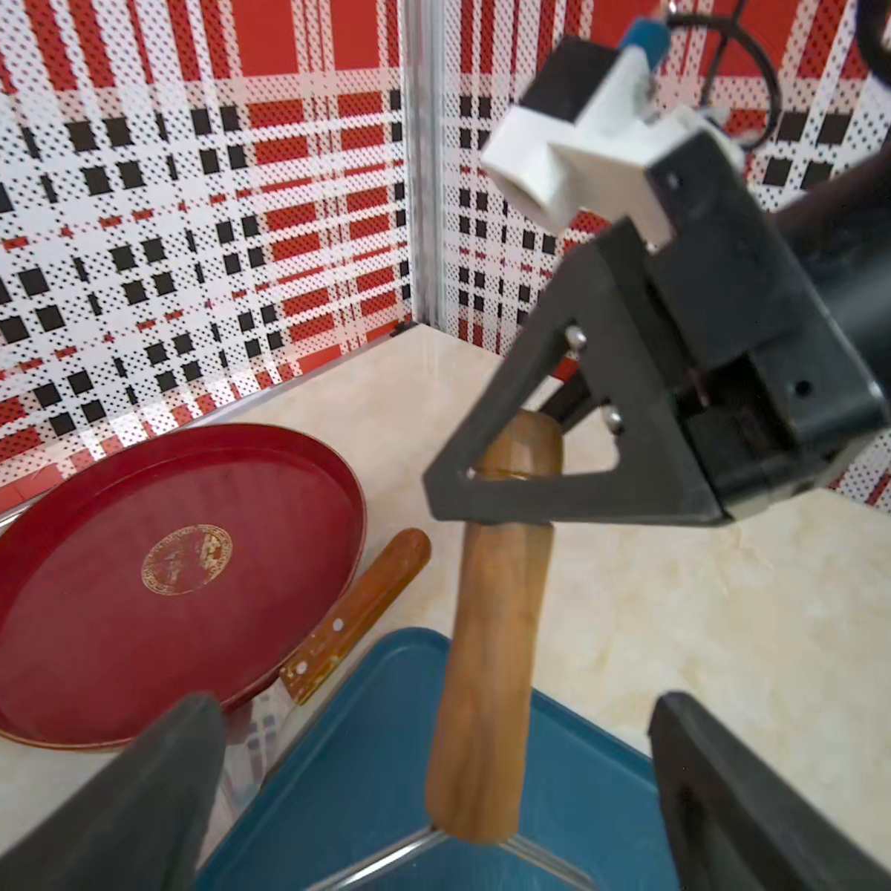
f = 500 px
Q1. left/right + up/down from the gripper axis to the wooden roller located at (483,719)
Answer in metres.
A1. To line the gripper up with the wooden roller located at (483,719) in its own frame, it should move 0.015 meters to the right and 0.037 meters down.

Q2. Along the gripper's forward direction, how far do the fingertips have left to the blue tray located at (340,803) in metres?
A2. To be level with the blue tray located at (340,803), the gripper must still advance 0.103 meters.

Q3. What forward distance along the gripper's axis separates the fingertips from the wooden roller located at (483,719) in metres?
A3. Along the gripper's pointing direction, the wooden roller located at (483,719) lies ahead of the fingertips by 0.028 meters.

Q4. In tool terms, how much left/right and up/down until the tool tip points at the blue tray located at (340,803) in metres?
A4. Getting the TCP in line with the blue tray located at (340,803) takes 0.050 meters to the left and 0.210 meters down.

